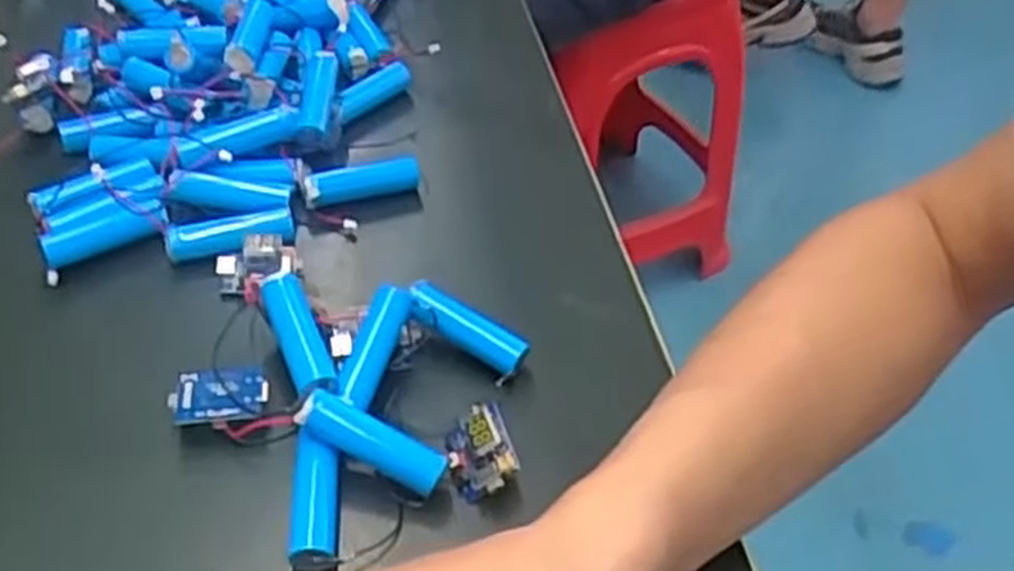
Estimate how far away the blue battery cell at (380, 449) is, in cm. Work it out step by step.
Endpoints: (302, 405), (440, 482)
Physical size ≈ 5.2 cm
Size in pixels = √((440 - 302)² + (482 - 405)²) = 158 px
Focal length ≈ 980 px
Depth = focal length × physical size / size in pixels = 980 × 5.2 / 158 = 32.3 cm
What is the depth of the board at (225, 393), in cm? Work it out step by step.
Endpoints: (167, 401), (269, 389)
Physical size ≈ 3.5 cm
Size in pixels = √((269 - 167)² + (401 - 389)²) = 103 px
Depth = focal length × physical size / size in pixels = 980 × 3.5 / 103 = 33.3 cm
